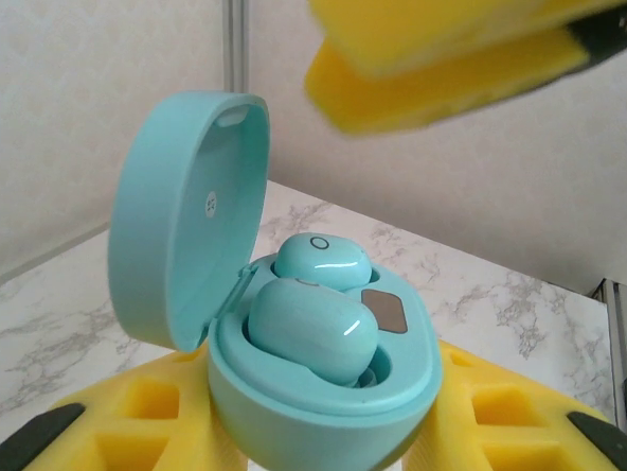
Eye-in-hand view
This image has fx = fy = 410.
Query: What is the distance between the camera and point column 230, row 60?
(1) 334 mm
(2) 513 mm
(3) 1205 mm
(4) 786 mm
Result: 4
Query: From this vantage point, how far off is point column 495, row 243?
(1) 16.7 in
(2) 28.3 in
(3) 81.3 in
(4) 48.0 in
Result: 2
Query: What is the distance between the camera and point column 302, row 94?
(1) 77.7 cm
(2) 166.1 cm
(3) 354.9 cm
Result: 1
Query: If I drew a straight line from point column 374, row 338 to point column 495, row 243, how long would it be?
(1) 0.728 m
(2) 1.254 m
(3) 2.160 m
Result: 1
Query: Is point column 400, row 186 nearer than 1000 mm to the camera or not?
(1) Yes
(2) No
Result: 1
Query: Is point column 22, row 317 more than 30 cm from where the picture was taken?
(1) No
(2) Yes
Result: 2
